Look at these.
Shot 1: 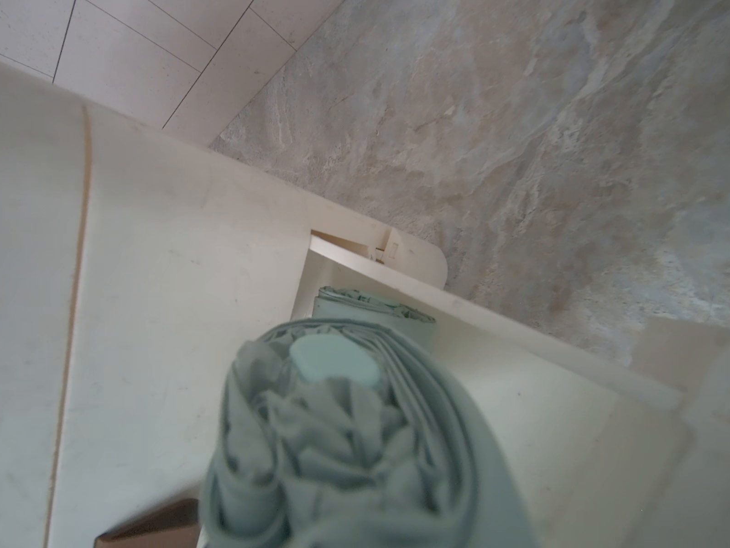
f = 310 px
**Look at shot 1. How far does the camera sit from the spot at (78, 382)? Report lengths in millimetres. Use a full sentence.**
From the lens, the spot at (78, 382) is about 74 mm away.

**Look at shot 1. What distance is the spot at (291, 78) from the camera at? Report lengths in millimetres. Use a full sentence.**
The spot at (291, 78) has a depth from the camera of 369 mm.

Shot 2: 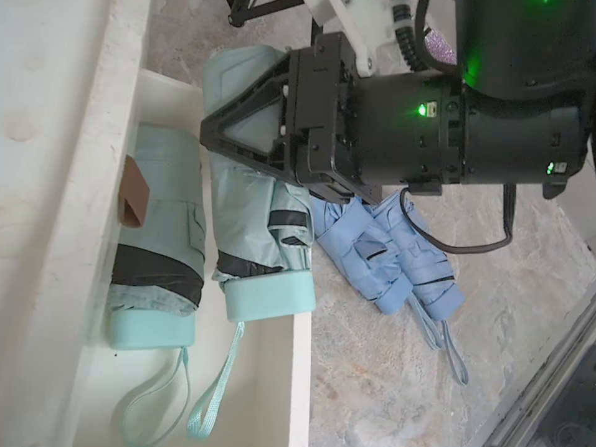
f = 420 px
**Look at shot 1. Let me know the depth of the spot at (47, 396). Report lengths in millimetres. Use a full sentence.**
The range from the camera to the spot at (47, 396) is 69 mm.

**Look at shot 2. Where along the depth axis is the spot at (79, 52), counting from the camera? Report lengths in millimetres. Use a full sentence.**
The spot at (79, 52) has a depth from the camera of 188 mm.

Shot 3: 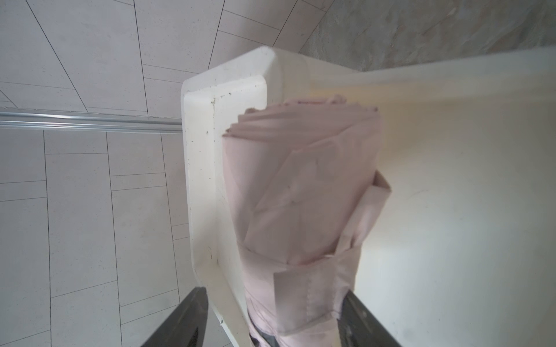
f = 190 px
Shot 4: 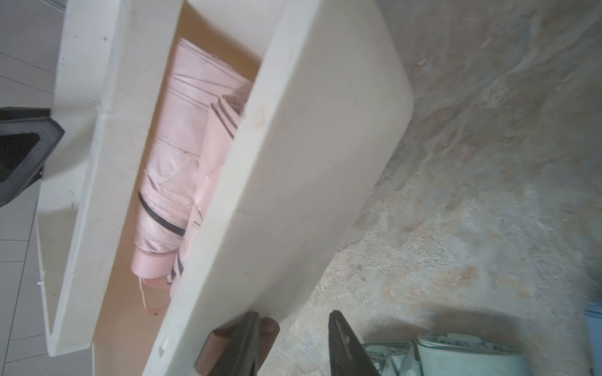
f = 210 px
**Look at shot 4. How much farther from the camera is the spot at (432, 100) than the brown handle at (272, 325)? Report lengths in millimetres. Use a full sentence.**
The depth of the spot at (432, 100) minus the depth of the brown handle at (272, 325) comes out to 129 mm.

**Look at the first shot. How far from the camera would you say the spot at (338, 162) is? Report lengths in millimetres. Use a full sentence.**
The camera is separated from the spot at (338, 162) by 325 mm.

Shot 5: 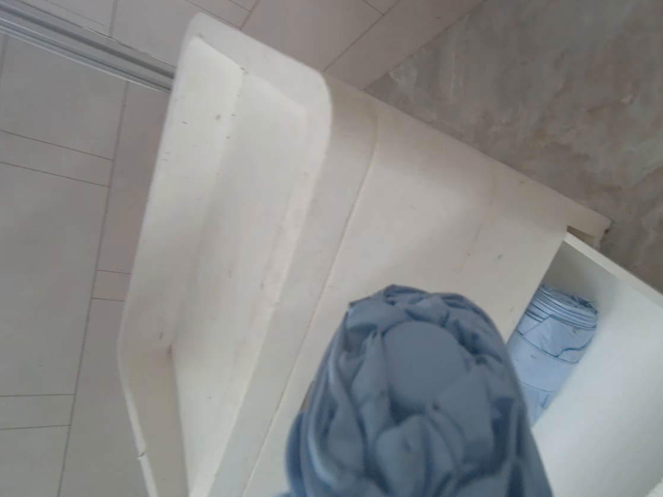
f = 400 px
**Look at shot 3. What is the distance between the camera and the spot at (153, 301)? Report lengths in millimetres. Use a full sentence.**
Looking through the camera, the spot at (153, 301) is about 499 mm away.

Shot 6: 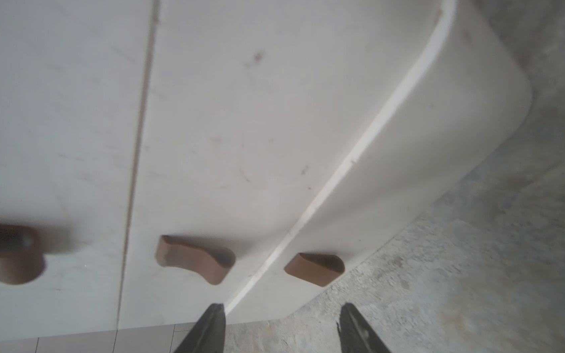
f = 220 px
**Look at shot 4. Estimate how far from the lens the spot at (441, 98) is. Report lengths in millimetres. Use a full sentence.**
The spot at (441, 98) lies at roughly 226 mm from the camera.

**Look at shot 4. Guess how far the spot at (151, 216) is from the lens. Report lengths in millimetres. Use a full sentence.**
The camera's distance to the spot at (151, 216) comes out to 125 mm.

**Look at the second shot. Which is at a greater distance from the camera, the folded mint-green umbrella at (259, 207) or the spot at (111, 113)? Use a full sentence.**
Ranking the folded mint-green umbrella at (259, 207) and the spot at (111, 113) by depth, the farther comes out as the folded mint-green umbrella at (259, 207).

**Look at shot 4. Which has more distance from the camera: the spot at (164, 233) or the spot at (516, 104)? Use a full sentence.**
Given the spot at (516, 104) and the spot at (164, 233), the farther one from the lens is the spot at (516, 104).

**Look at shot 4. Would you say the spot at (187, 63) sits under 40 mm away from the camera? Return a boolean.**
false

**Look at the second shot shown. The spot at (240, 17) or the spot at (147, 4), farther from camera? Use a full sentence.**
Between the spot at (240, 17) and the spot at (147, 4), the object deeper in the scene is the spot at (240, 17).

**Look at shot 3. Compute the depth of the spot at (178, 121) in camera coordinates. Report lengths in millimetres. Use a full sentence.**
The camera sees the spot at (178, 121) at a depth of 583 mm.

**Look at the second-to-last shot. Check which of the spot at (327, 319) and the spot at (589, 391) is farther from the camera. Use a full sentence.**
Comparing how far the spot at (327, 319) and the spot at (589, 391) are from the camera, the farther is the spot at (589, 391).

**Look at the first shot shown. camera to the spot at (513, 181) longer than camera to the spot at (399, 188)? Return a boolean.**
false

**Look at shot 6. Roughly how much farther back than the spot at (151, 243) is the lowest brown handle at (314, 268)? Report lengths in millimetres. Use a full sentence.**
The difference in camera distance, the lowest brown handle at (314, 268) minus the spot at (151, 243), is 44 mm.

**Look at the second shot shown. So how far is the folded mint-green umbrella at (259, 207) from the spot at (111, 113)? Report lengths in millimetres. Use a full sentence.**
The 3D distance between the folded mint-green umbrella at (259, 207) and the spot at (111, 113) comes to 95 mm.

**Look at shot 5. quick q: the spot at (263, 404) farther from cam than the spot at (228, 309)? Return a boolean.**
false

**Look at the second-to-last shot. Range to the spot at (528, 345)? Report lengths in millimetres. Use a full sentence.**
The distance between the lens and the spot at (528, 345) is 262 mm.

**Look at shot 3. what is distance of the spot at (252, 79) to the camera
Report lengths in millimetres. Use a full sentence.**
The spot at (252, 79) appears at a camera distance of 133 mm.

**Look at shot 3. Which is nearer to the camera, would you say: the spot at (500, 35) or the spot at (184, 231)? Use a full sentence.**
For the spot at (500, 35) versus the spot at (184, 231), closer to the camera is the spot at (500, 35).

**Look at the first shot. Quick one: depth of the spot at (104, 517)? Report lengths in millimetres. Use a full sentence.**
The picture puts the spot at (104, 517) at a depth of 90 mm.

